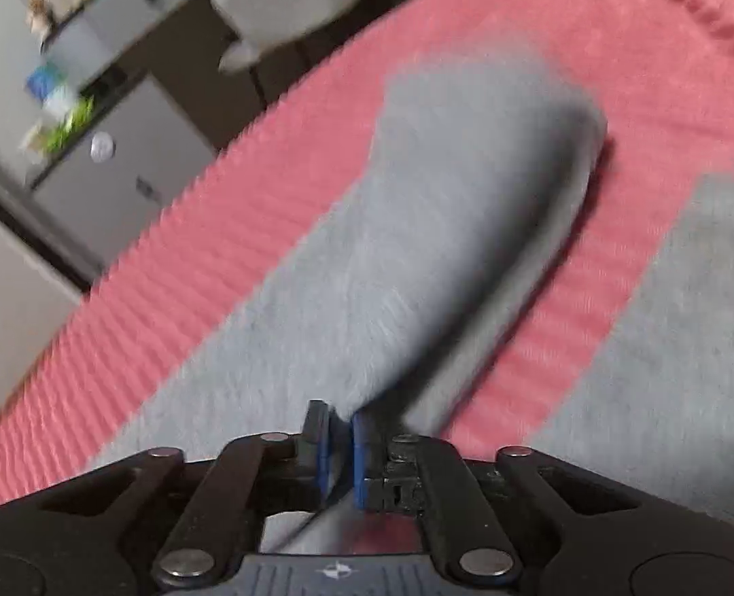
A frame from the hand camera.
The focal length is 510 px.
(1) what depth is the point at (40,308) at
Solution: Around 155 cm.
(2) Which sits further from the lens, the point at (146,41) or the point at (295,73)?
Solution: The point at (295,73).
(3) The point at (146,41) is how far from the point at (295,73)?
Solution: Around 50 cm.
